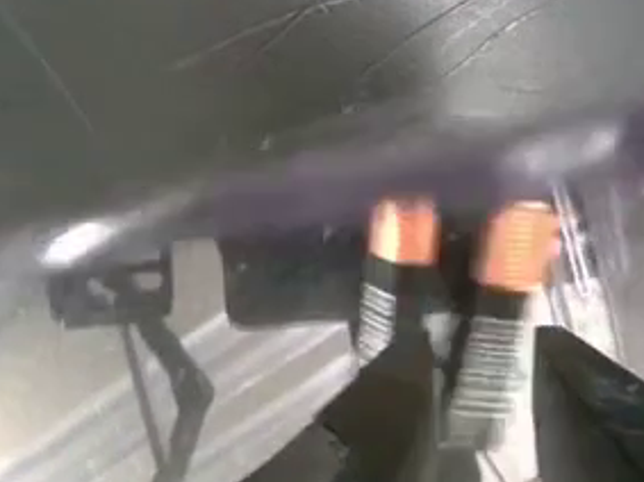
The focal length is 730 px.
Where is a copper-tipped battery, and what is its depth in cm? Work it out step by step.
Location: (519, 242)
Opposite edges: (471, 446), (529, 200)
Size in pixels = √((529 - 471)² + (446 - 200)²) = 253 px
True size ≈ 4.7 cm
Distance from the camera = focal length · true size / size in pixels = 730 · 4.7 / 253 = 13.6 cm
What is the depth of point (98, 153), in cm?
12.4
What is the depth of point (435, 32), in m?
0.124
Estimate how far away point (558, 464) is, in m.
0.099
